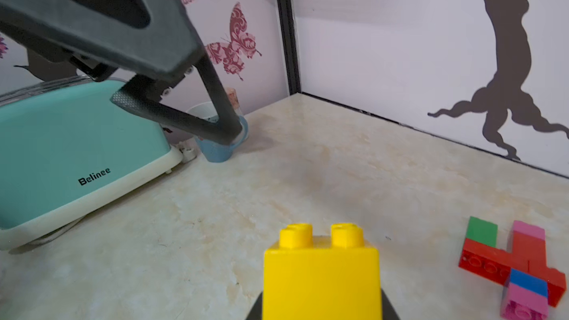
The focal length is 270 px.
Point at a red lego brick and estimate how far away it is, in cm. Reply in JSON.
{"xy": [489, 262], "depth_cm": 30.9}
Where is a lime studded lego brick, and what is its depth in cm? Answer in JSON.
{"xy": [481, 230], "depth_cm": 33.8}
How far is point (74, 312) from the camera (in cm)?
32.5
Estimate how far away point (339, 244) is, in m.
0.079
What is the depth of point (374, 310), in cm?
7.4
